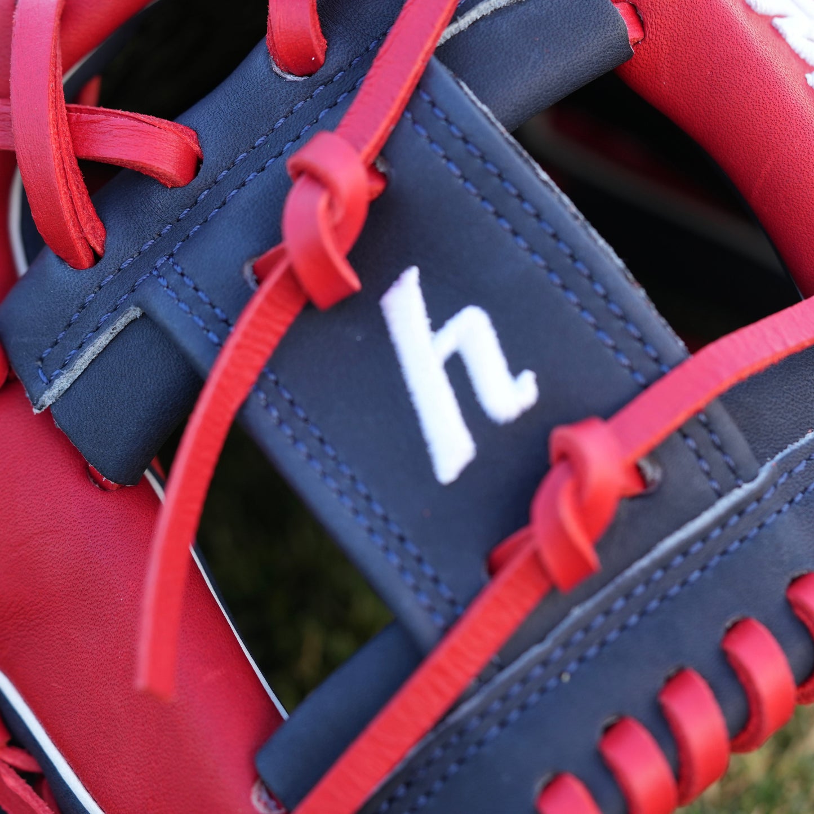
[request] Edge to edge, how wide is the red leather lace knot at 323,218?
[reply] 1.0 centimetres
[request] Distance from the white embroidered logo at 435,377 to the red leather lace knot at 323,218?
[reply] 2.6 centimetres
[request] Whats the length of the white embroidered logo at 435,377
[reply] 2.6 centimetres
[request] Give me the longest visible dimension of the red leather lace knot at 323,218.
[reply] 2.1 centimetres
